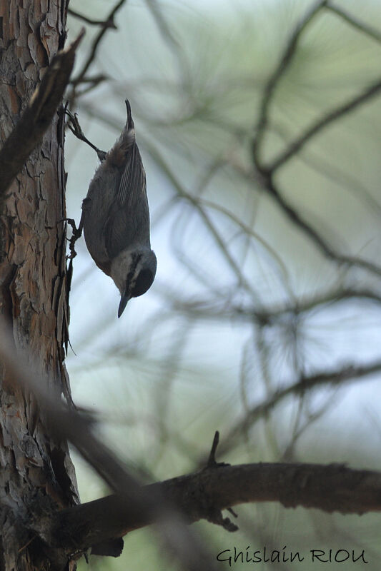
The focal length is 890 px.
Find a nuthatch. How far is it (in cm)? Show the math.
Position in the image: (119, 217)
Endpoints: (121, 313), (126, 99)
Size in the image = sqrt((126 - 121)**2 + (313 - 99)**2) = 214 px
Physical size ~ 11.8 cm
Distance from the camera = focal length * physical size / size in the image = 890 * 11.8 / 214 = 49.1 cm
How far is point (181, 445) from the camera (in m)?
0.394
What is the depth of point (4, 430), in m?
0.331
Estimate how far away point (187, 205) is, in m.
0.462
